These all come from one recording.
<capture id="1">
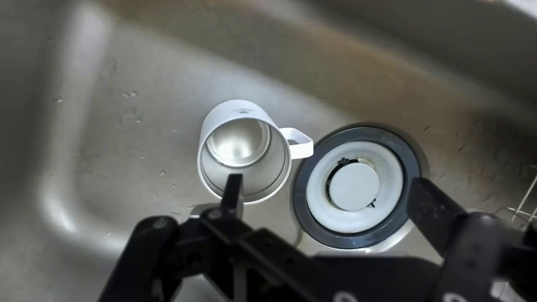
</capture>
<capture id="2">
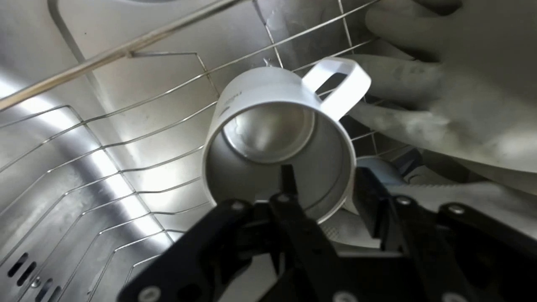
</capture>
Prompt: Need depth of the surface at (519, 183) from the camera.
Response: Roughly 0.183 m.

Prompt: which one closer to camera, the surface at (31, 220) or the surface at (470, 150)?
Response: The surface at (470, 150).

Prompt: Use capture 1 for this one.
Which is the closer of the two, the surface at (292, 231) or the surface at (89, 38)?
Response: The surface at (89, 38).

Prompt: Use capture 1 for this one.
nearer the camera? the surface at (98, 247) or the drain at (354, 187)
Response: The surface at (98, 247).

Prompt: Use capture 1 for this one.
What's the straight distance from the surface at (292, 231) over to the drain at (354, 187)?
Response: Roughly 0.109 m.

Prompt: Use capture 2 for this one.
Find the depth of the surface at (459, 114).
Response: Roughly 0.182 m.

